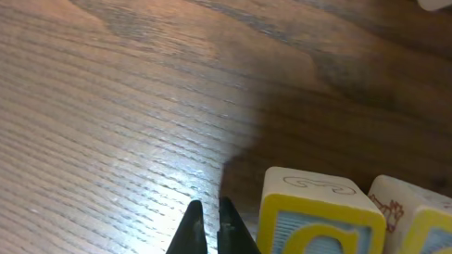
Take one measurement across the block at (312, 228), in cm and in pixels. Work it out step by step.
Actual size: about 3.0 cm
Opposite edges: (259, 221), (383, 239)
Size in pixels = sqrt((383 - 259)^2 + (239 - 221)^2) = 125 px
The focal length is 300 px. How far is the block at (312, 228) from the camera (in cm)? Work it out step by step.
Distance from the camera = focal length * actual size / size in pixels = 300 * 3.0 / 125 = 7.2 cm
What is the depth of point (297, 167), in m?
0.104
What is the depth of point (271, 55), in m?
0.104
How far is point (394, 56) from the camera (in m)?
0.095
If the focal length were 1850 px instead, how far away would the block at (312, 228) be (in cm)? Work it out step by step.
Distance from the camera = focal length * actual size / size in pixels = 1850 * 3.0 / 125 = 44.4 cm
